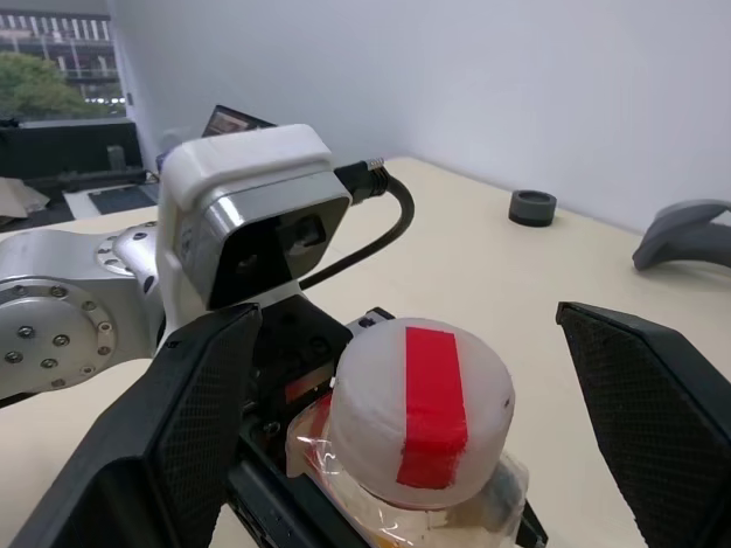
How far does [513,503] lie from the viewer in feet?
0.36

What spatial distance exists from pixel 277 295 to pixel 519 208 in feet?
1.83

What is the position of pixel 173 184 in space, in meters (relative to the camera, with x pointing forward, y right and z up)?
(0.117, -0.050, 0.023)

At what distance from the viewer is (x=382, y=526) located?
0.10 meters

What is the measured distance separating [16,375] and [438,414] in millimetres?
176

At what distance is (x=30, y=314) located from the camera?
0.17 meters

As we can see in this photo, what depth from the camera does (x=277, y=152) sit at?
0.409ft

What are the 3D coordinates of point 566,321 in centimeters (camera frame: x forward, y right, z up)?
(9.9, 4.3, -1.1)

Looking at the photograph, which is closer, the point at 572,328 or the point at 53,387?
the point at 572,328

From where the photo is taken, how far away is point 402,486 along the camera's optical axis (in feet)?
0.31

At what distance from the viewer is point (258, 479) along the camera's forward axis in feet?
0.41

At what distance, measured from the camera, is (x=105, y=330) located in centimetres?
18.9

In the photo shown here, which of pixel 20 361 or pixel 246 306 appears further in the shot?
pixel 20 361

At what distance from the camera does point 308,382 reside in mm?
152

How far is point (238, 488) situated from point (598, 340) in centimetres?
10.0

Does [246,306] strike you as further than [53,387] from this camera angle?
No

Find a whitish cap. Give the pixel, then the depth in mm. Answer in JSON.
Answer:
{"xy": [422, 408], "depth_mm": 92}

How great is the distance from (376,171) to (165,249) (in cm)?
7.4
